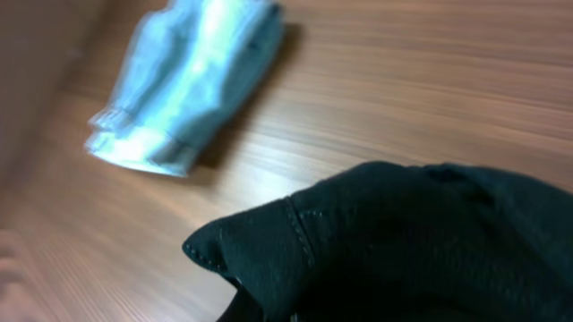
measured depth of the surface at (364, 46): 0.348 m
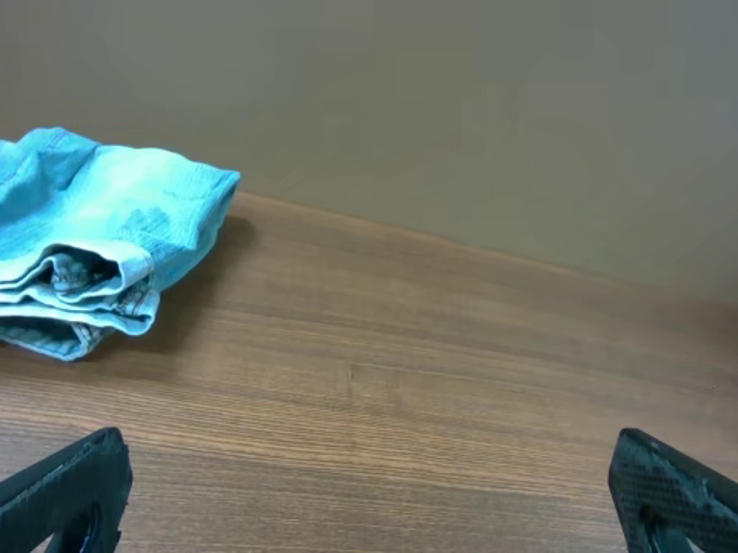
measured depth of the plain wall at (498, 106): 0.562 m
